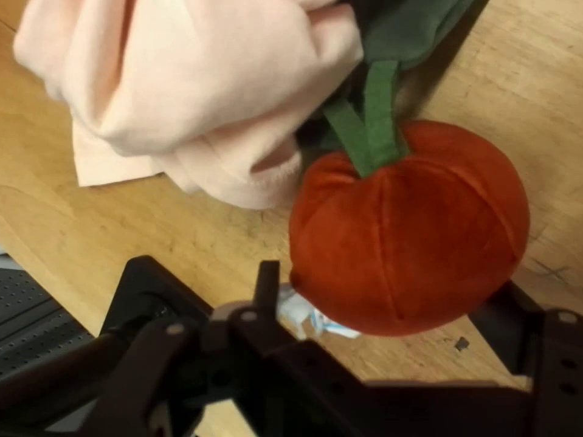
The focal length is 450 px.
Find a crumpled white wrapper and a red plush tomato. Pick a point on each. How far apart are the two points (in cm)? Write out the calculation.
Crumpled white wrapper: pixel (298, 313), depth ≈ 22.3 cm
Red plush tomato: pixel (407, 244), depth ≈ 11.9 cm
Offset in the image plane ≈ 4.9 cm
Depth offset = 22.3 - 11.9 = 10.4 cm
Distance = sqrt(offset in the image plane^2 + depth offset^2) = sqrt(4.9^2 + 10.4^2) = 11.5 cm
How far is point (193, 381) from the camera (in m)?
0.108
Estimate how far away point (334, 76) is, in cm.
14.3
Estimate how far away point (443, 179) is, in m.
0.125
